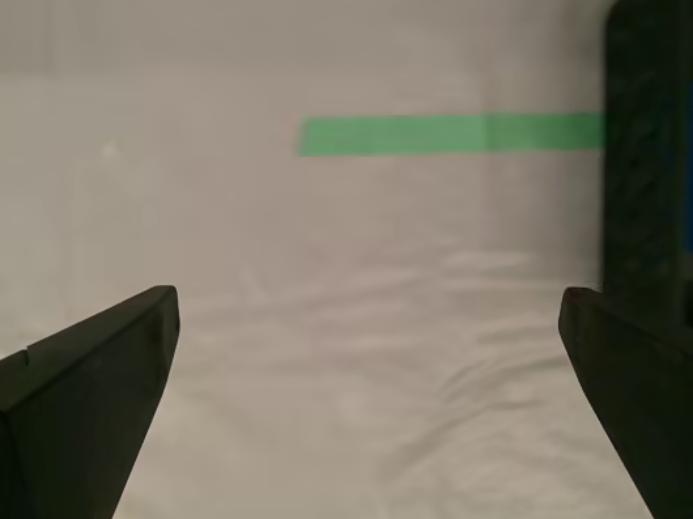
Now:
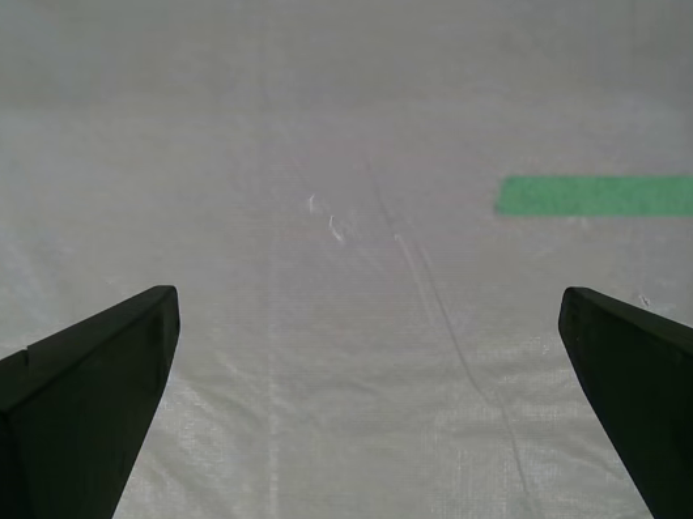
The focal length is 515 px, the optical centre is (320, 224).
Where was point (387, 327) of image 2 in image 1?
[195, 275]
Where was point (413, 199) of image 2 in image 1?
[213, 145]
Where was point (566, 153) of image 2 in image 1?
[361, 94]
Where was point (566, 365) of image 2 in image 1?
[370, 299]
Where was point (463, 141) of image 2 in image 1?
[260, 85]
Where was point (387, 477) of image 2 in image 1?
[205, 422]
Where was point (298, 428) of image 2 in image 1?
hidden
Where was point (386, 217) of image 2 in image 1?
[186, 165]
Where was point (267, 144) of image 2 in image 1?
[55, 93]
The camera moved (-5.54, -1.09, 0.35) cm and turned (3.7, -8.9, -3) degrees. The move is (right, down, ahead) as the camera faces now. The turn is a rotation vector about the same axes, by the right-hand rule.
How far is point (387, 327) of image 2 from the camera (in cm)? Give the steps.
In image 1: (195, 275)
Lens distortion: small
Corrected for the turn = (195, 275) rotated by (-3.7, 8.9, 3) degrees = (273, 303)
Shift in x = 273 - 387 = -114 px
Pixels from centre = 273 - 320 = -47 px
Depth = (focal length * move right - pixels from centre * move ahead) / shift = (515 * (-5.54) - (-47) * 0.35) / (-114) = (-2853.1 - (-16.45)) / (-114) = -2836.65 / (-114) = 24.9 cm
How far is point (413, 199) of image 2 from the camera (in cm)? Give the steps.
In image 1: (213, 145)
Lens distortion: small
Corrected for the turn = (213, 145) rotated by (-3.7, 8.9, 3) degrees = (298, 177)
Shift in x = 298 - 413 = -115 px
Pixels from centre = 298 - 320 = -22 px
Depth = (focal length * move right - pixels from centre * move ahead) / shift = (515 * (-5.54) - (-22) * 0.35) / (-115) = (-2853.1 - (-7.7)) / (-115) = -2845.4 / (-115) = 24.7 cm
